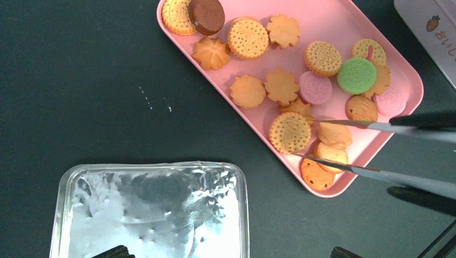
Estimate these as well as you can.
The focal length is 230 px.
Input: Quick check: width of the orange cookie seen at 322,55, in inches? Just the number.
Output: 1.8
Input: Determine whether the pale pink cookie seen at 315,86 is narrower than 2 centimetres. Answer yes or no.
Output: No
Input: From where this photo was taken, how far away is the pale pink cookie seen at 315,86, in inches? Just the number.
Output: 11.2
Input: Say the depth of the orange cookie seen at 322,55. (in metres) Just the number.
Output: 0.283
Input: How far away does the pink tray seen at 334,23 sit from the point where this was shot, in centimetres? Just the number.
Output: 30.9
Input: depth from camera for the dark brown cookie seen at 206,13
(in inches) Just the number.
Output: 10.1
